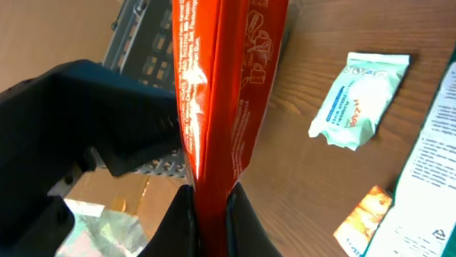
<question>Which direction, right or left, in the image should the long red packet at column 227, row 35 be carried to place it onto the narrow packet at column 367, row 82?</question>
<answer>right</answer>
<question>If you walked around to the far side and faced the camera, would the narrow packet at column 367, row 82 be on your left or right relative to the long red packet at column 227, row 35?</question>
<answer>left</answer>
<question>If someone denied that the narrow packet at column 367, row 82 is farther from the camera than the long red packet at column 227, row 35, would they be right or wrong?</question>
<answer>wrong</answer>
<question>Which of the narrow packet at column 367, row 82 or the long red packet at column 227, row 35 would a ball rolled straight from the camera at constant speed hit first, if aimed at each in turn?</question>
<answer>the long red packet</answer>
